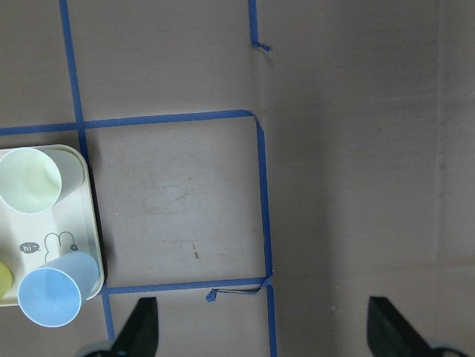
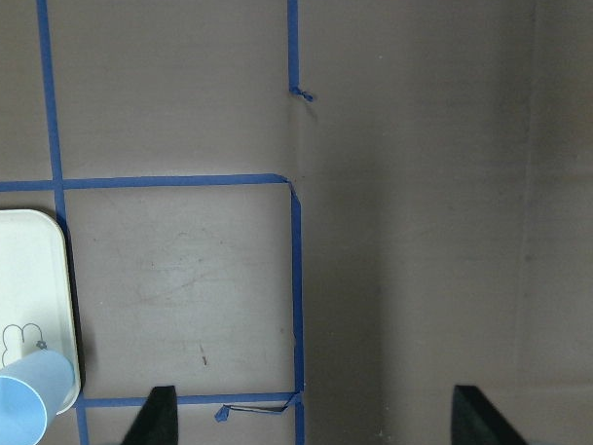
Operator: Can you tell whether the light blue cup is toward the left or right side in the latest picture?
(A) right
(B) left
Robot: B
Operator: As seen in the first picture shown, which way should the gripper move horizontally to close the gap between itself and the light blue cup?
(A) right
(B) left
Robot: B
